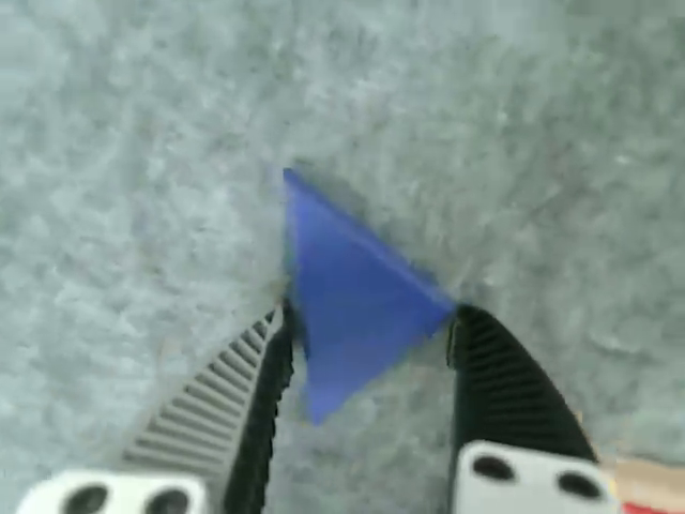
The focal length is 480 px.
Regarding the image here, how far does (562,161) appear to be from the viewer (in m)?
0.102

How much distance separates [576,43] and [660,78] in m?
0.020

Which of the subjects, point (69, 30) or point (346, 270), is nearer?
point (69, 30)

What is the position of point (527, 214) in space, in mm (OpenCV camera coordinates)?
(41, -9, 107)

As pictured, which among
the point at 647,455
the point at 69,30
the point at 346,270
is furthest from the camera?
the point at 647,455

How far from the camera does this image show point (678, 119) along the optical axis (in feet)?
0.327

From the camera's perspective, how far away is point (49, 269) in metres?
0.107

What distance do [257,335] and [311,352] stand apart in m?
0.017

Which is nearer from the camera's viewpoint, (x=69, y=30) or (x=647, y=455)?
(x=69, y=30)

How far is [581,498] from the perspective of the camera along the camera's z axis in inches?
2.73

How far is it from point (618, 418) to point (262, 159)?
122 millimetres

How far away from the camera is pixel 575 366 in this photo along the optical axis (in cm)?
12.8

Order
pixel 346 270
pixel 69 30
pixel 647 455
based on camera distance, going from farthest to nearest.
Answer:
pixel 647 455, pixel 346 270, pixel 69 30

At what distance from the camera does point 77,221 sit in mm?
102

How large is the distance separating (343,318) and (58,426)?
8.2 centimetres

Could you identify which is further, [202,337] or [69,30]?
[202,337]

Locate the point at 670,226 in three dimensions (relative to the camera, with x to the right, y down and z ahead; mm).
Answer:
(75, -7, 111)

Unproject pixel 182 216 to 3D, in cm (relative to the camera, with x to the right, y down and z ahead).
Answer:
(-3.4, -0.9, 10.3)

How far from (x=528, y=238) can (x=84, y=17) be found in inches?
3.88

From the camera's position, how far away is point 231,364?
9.9cm

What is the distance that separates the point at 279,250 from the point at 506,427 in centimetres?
5.8

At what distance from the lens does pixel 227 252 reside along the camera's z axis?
108 millimetres

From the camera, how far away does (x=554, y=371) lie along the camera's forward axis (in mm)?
128
